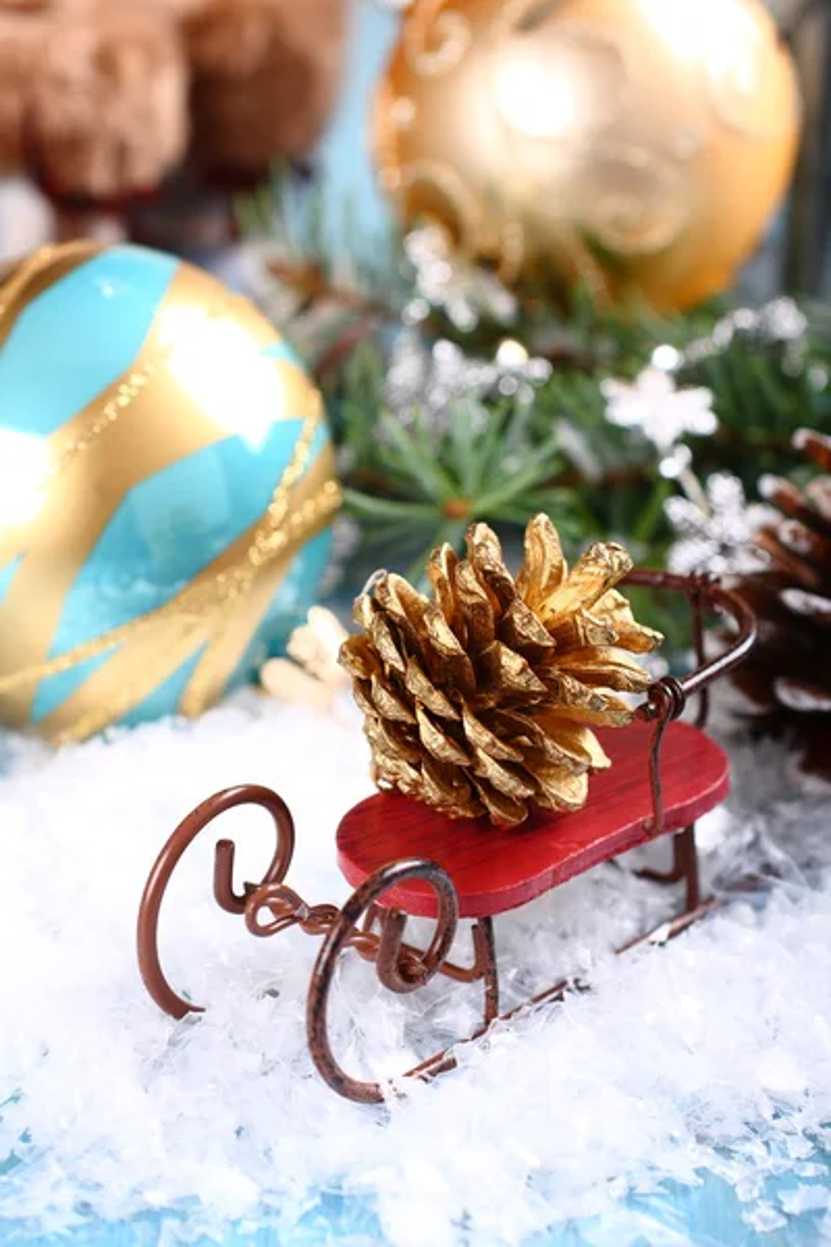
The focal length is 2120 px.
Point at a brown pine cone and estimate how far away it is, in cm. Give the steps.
Location: (495, 674)
Edge pixels: (379, 770), (628, 570)
Apparent size = sqrt((628 - 379)^2 + (770 - 570)^2) = 319 px
Physical size ≈ 4.7 cm
Depth = focal length * physical size / apparent size = 2120 * 4.7 / 319 = 31.2 cm
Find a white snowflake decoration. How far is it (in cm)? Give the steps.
Location: (659, 408)
Edge pixels: (603, 393), (717, 422)
Apparent size = sqrt((717 - 603)^2 + (422 - 393)^2) = 118 px
Physical size ≈ 2.2 cm
Depth = focal length * physical size / apparent size = 2120 * 2.2 / 118 = 39.5 cm
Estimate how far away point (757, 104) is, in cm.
44.3
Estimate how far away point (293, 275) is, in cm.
47.3
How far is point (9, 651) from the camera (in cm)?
35.7
